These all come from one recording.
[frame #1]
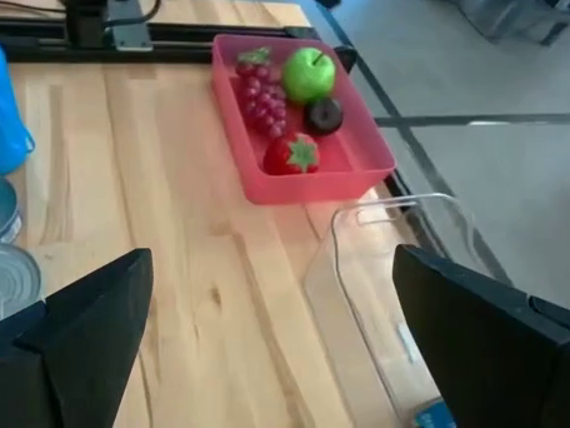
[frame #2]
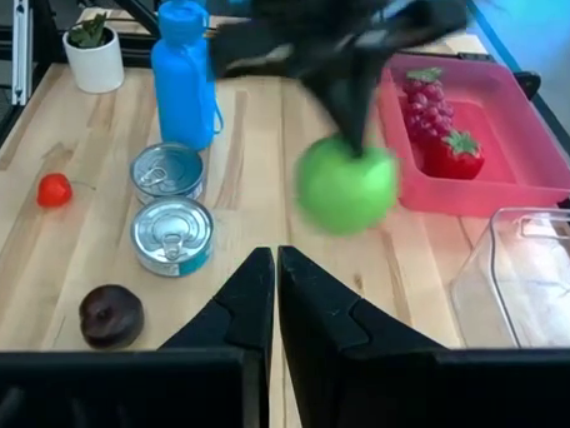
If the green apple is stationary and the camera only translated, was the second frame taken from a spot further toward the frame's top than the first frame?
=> Yes.
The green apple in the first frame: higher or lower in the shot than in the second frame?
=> Higher.
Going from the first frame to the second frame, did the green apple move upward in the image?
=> No.
